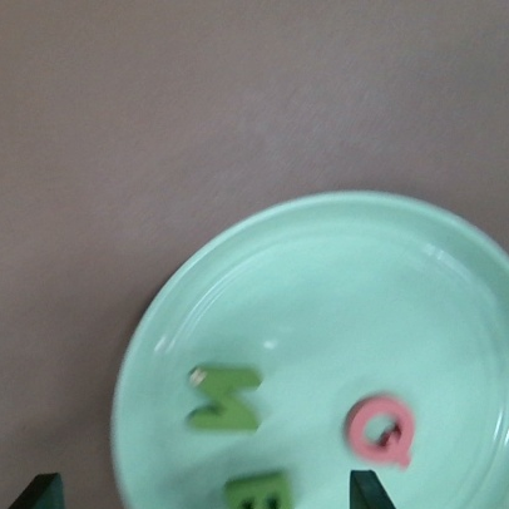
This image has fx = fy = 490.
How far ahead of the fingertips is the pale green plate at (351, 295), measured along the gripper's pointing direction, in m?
0.067 m along the approach axis.

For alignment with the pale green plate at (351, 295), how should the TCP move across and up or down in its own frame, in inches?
It's 2.5 in right and 2.2 in up.

